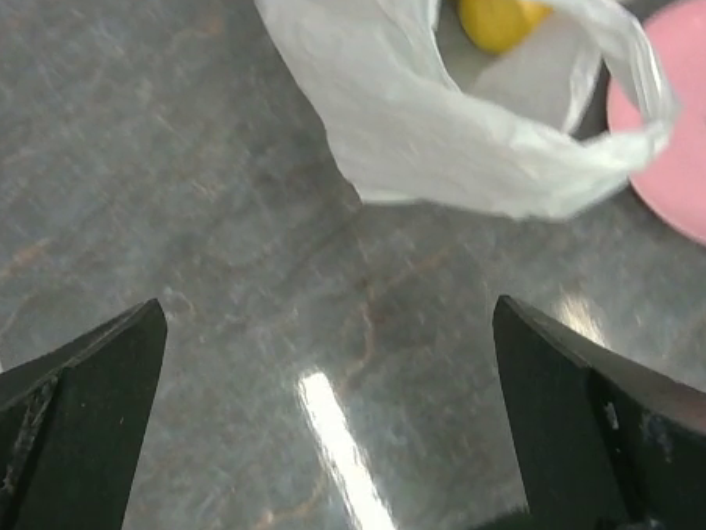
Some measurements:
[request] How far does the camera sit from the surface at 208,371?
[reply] The surface at 208,371 sits about 46.1cm away.
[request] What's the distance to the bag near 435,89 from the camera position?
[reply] Maybe 24.8cm.
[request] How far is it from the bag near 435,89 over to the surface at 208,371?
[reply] Roughly 29.7cm in a straight line.
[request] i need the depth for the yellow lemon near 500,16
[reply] Looks like 43.8cm.
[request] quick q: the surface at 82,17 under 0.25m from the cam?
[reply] no
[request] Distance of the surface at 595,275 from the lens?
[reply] Around 45.2cm.
